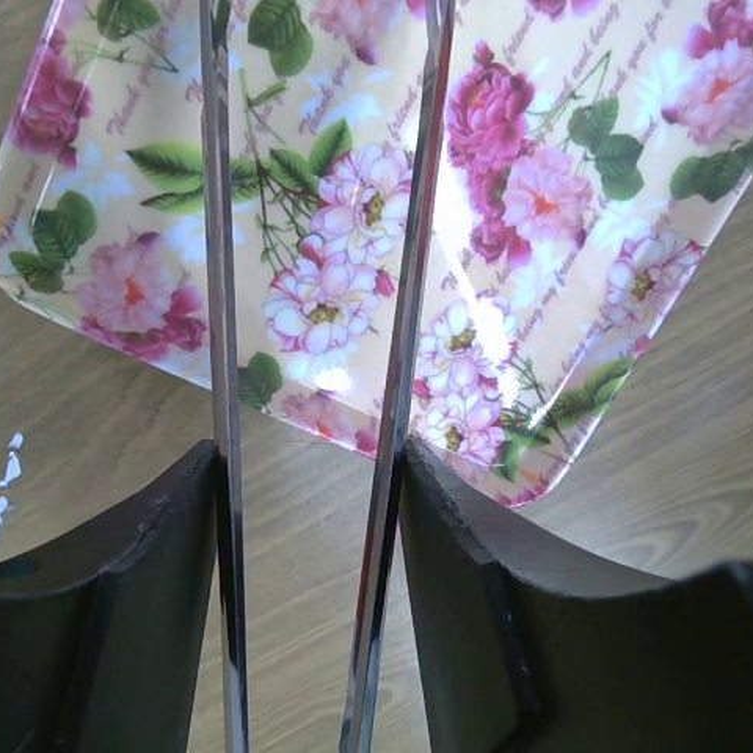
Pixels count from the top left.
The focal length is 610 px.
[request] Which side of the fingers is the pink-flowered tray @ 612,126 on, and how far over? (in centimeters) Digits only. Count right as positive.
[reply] +10.2
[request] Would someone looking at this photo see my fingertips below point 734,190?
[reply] yes
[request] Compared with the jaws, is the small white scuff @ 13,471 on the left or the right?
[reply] left
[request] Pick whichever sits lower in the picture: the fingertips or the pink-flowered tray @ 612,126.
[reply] the fingertips
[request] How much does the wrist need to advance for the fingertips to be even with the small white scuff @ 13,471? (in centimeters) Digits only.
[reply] 3.3
